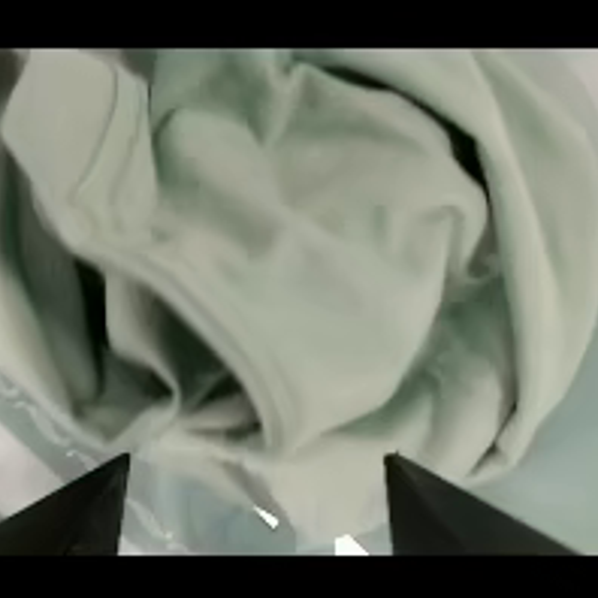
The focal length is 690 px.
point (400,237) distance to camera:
0.229 m.
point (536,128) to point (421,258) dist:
0.057 m.
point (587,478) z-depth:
0.299 m.
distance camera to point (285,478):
0.270 m.
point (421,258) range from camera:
0.233 m.
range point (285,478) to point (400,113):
0.142 m.
